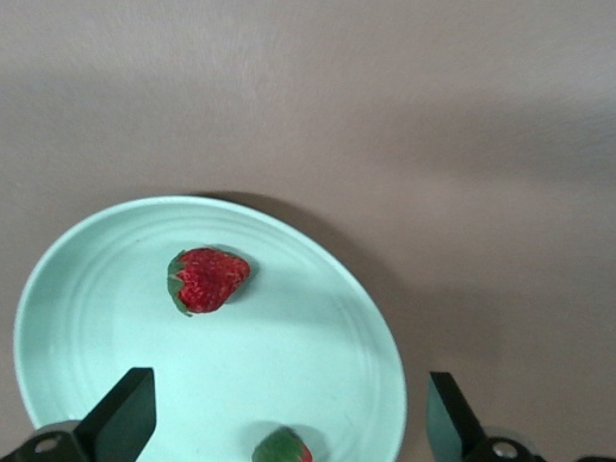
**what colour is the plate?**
it's a pale mint green.

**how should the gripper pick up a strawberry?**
gently, so it doesn't get squashed

**what is distance of pixel (302, 199) to the camera**
0.219 m

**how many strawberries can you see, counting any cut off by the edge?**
two

**In three-dimensional space, how far apart are the plate at (341, 338) and pixel (91, 339)?**
0.137 m

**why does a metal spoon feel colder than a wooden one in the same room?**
metal conducts heat away from your hand faster than wood does.

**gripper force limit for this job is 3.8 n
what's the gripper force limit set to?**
3.8 n

